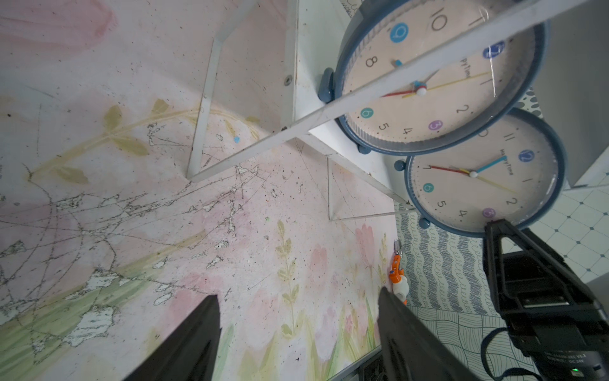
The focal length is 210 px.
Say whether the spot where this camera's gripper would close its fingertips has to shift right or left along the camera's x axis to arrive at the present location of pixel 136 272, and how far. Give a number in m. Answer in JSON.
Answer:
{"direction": "left", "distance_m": 0.147}

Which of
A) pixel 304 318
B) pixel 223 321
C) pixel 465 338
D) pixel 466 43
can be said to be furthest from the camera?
pixel 465 338

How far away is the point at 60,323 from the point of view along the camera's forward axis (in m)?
0.154

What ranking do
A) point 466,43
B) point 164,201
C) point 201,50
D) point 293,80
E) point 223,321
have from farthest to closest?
point 201,50, point 223,321, point 164,201, point 293,80, point 466,43

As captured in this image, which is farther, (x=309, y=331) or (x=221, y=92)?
(x=309, y=331)

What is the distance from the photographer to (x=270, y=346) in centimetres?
27.9

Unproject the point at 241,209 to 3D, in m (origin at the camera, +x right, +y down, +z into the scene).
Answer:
(-0.079, 0.030, 0.286)

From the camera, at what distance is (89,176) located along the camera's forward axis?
0.180 m

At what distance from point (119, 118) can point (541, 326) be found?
0.422 metres

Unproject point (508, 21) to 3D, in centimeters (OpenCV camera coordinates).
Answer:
(7.3, -5.4, 7.5)

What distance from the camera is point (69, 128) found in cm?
17.6

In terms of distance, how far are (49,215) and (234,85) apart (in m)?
0.242

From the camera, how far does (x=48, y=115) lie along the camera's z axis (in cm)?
16.9

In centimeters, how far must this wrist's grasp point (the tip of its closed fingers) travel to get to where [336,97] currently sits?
13.2

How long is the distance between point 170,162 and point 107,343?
154 mm

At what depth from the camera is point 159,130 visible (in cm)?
22.8

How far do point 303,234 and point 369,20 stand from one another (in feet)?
0.986

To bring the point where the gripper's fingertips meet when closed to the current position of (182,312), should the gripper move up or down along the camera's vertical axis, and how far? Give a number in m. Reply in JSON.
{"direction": "down", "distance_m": 0.068}

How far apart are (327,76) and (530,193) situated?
221 millimetres

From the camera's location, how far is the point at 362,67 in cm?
14.4

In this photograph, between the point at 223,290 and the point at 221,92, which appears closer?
the point at 223,290

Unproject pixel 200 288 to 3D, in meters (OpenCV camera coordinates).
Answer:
(-0.106, 0.104, 0.229)

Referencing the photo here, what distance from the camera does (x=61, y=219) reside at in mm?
163

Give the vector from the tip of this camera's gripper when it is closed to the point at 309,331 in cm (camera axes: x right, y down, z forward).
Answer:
(1.4, 16.5, 24.2)

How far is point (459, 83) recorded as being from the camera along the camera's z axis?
0.146m

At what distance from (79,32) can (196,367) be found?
10.85 inches

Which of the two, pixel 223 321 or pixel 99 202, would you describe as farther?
pixel 223 321
